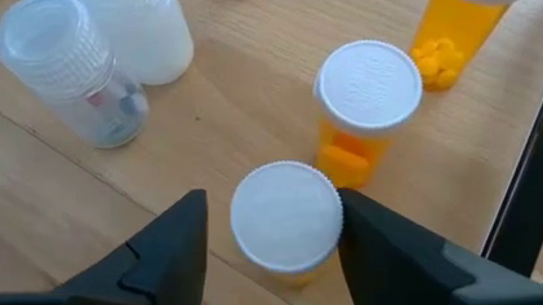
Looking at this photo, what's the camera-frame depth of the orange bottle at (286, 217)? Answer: 0.094 m
